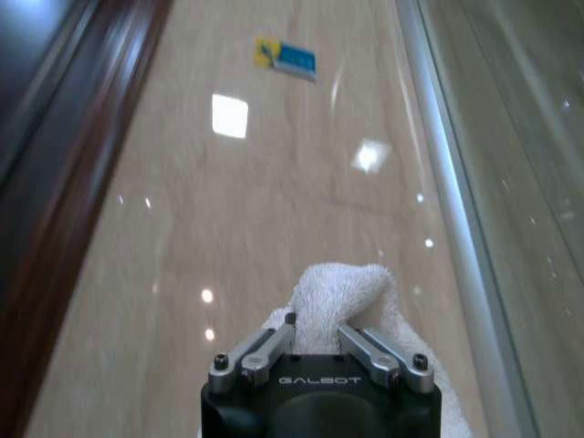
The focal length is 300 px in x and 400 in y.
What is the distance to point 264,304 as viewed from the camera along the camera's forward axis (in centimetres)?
41.3

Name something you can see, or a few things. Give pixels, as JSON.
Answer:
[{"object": "towel", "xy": [339, 293]}]
